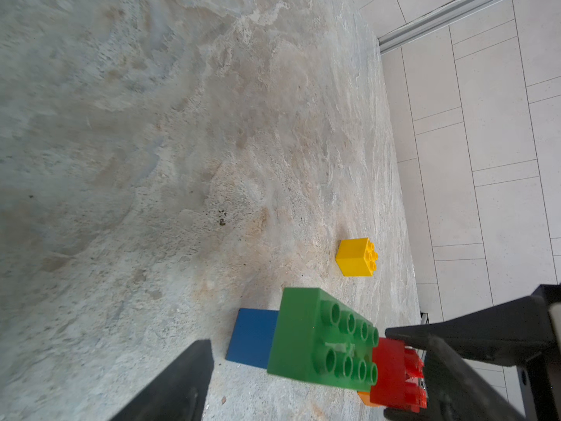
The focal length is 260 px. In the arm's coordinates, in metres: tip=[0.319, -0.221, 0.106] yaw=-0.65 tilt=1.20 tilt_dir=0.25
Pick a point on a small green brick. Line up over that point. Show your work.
Small green brick: pixel (322, 352)
Going straight down, the gripper lands at: (316, 347)
Offset right in the picture ≈ 0.000 m
Offset up in the picture ≈ -0.001 m
Picture right, in the arm's axes = (cos(yaw), sin(yaw)) = (cos(-0.65), sin(-0.65)) = (0.796, -0.605)
Picture up, in the arm's axes = (-sin(yaw), cos(yaw)) = (0.605, 0.796)
Move = offset right × picture right + offset up × picture up = 0.000 × (0.796, -0.605) + (-0.001) × (0.605, 0.796) = (-0.001, -0.001) m
Goal = tip + move = (0.319, -0.221) + (-0.001, -0.001) = (0.318, -0.222) m
Distance to move = √((-0.001)² + (-0.001)²) = 0.001 m
Already lined up (within 0.02 m)? 0.001 < 0.02, so yes
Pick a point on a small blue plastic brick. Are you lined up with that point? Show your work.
Small blue plastic brick: pixel (249, 347)
Going straight down, the gripper lands at: (316, 347)
Offset right in the picture ≈ 0.039 m (measured in the arm's xy plane; from this camera angle, the point appears left of the landing spot)
Offset up in the picture ≈ -0.010 m
Picture right, in the arm's axes = (cos(yaw), sin(yaw)) = (cos(-0.65), sin(-0.65)) = (0.796, -0.605)
Picture up, in the arm's axes = (-sin(yaw), cos(yaw)) = (0.605, 0.796)
Move = offset right × picture right + offset up × picture up = 0.039 × (0.796, -0.605) + (-0.010) × (0.605, 0.796) = (0.025, -0.032) m
Goal = tip + move = (0.319, -0.221) + (0.025, -0.032) = (0.344, -0.253) m
Distance to move = √(0.025² + (-0.032)²) = 0.041 m
Lined up (within 0.02 m)? 0.041 ≥ 0.02, so no
